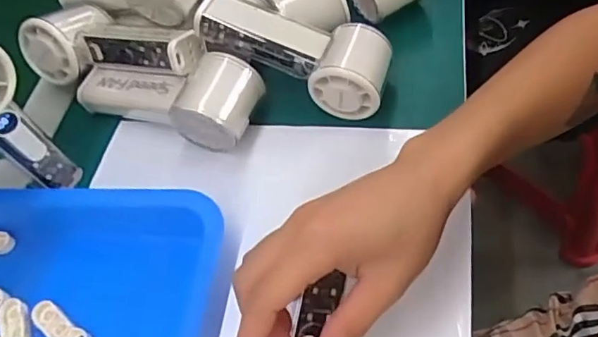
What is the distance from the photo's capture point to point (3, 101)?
1.252ft

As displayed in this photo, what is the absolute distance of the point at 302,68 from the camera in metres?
0.42

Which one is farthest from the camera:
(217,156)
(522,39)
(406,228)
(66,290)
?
(522,39)

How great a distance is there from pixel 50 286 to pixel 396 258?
259mm

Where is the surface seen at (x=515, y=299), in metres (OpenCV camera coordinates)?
(0.457, 0.277, 1.077)

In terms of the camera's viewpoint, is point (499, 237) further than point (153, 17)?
Yes

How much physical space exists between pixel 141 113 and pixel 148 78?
0.095ft

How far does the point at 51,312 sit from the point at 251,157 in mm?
168

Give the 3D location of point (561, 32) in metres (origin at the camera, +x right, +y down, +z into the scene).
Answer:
(0.186, -0.097, 0.347)

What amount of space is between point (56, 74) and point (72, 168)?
9.1cm

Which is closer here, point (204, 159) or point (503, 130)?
point (503, 130)

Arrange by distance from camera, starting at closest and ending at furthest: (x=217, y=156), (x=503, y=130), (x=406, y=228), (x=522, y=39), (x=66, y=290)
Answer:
(x=406, y=228), (x=503, y=130), (x=66, y=290), (x=217, y=156), (x=522, y=39)

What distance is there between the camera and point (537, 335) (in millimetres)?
431

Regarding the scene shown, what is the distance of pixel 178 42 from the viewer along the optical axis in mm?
435

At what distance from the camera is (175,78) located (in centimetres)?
44.6

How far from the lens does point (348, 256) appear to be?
26.9 cm

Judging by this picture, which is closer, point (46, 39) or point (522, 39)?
point (46, 39)

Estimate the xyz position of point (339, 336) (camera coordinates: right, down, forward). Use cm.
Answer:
(2.3, 8.8, 28.6)

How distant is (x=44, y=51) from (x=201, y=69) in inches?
5.48

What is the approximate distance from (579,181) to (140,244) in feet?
2.74

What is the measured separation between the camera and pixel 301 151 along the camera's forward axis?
0.44 metres

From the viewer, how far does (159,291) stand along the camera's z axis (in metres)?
0.38

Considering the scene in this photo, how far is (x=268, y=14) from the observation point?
1.404ft
